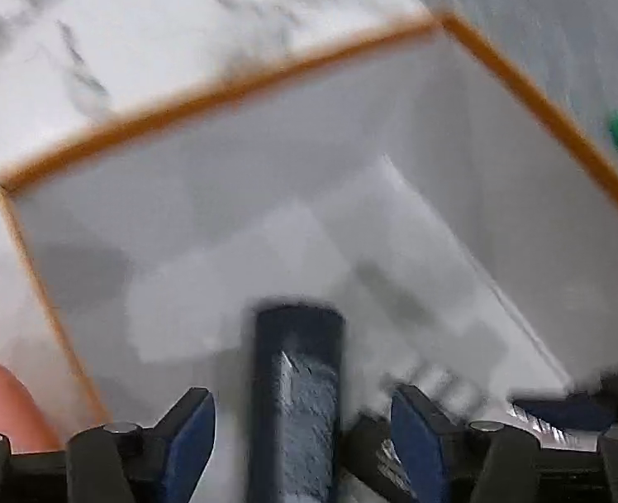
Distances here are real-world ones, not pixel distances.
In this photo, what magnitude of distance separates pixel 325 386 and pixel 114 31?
0.937 ft

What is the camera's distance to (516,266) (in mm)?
308

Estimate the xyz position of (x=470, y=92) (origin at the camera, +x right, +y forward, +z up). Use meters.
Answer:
(0.077, 0.281, 0.075)

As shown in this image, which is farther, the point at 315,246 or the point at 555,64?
the point at 555,64

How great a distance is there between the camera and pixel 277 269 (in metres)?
0.313

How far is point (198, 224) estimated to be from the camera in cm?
28.8

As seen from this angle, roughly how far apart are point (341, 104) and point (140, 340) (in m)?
0.144

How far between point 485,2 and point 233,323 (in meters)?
1.128

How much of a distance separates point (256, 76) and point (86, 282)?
121 mm

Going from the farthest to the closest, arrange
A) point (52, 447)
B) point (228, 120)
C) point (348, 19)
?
point (348, 19) → point (228, 120) → point (52, 447)

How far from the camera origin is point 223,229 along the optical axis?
1.005 feet

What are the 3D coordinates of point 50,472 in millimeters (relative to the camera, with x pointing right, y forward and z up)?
(-43, 92, -37)

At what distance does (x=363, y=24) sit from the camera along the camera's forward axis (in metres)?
0.433

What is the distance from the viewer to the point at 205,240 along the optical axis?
304 mm

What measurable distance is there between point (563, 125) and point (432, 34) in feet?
0.251

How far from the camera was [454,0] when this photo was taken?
1171mm

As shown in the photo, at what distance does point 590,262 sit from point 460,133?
0.297ft

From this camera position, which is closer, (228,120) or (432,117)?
(228,120)

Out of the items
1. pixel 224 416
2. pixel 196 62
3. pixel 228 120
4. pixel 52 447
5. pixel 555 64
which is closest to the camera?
pixel 52 447

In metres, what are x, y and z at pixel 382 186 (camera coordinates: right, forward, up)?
(0.042, 0.350, 0.037)

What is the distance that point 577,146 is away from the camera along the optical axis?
24.2 centimetres

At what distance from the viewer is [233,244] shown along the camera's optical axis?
1.033 feet

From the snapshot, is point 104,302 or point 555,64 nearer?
point 104,302
